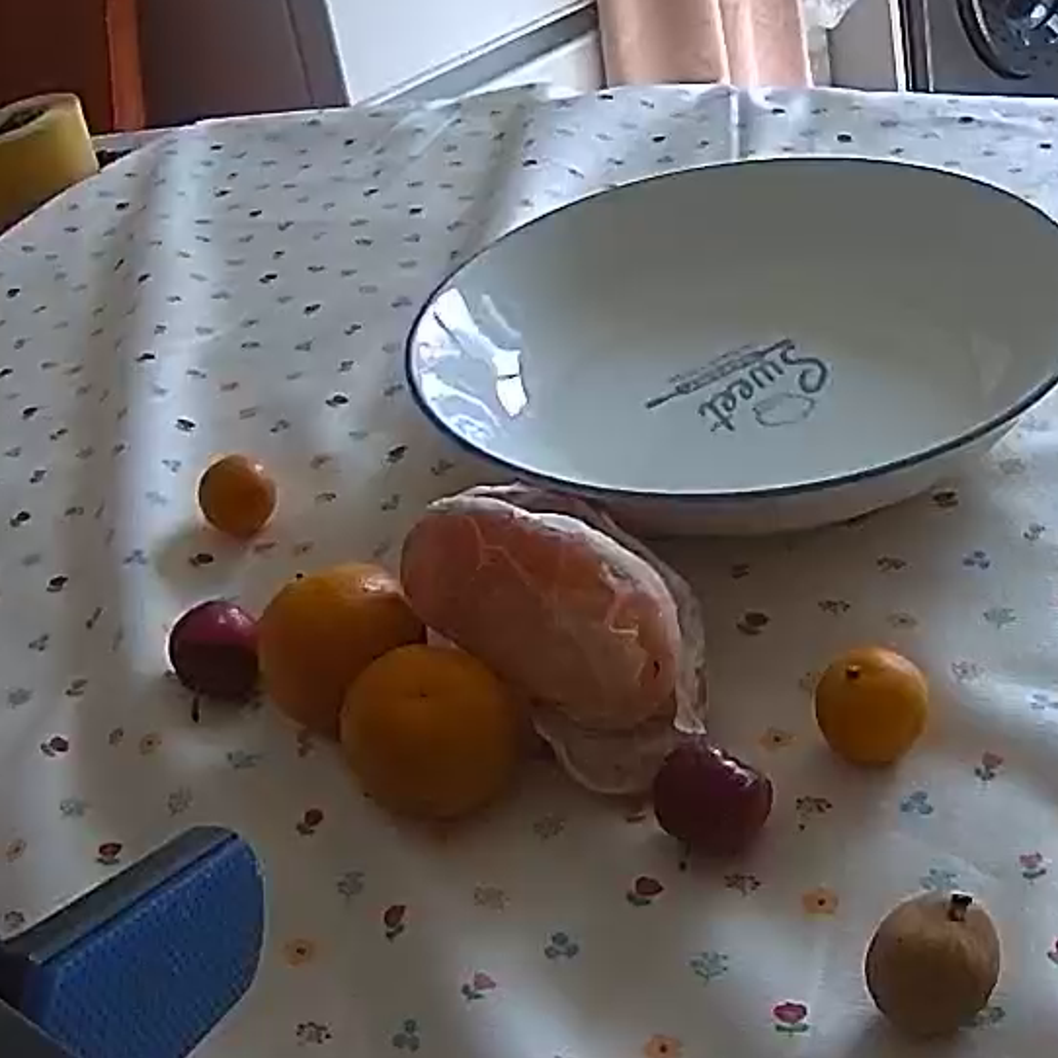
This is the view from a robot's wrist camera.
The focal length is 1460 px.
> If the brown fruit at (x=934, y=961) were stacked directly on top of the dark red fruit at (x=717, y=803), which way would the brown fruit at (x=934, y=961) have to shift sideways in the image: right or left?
left
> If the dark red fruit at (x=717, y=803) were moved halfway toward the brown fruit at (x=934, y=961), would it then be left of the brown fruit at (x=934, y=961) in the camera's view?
yes
